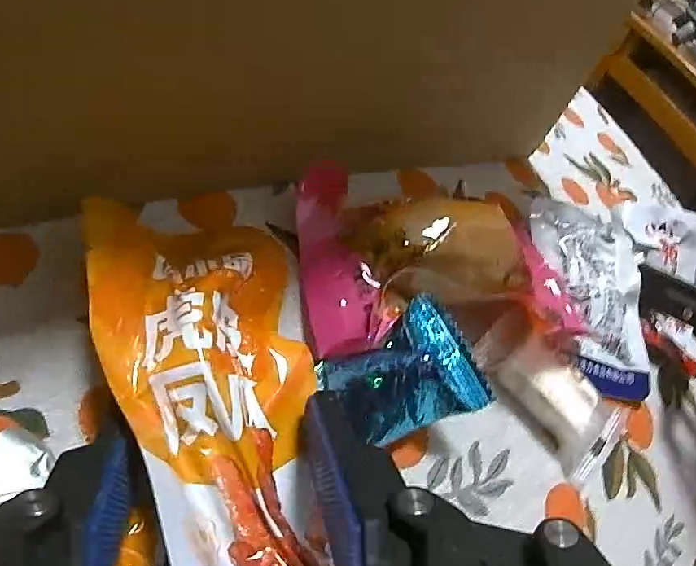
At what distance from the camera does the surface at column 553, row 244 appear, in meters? 0.200 m
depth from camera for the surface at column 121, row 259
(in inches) 4.5 in
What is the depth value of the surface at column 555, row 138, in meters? 0.286 m
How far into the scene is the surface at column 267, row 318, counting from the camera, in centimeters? 13.1 cm
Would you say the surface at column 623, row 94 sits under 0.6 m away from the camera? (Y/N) N
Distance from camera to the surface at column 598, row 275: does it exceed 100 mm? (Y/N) Y
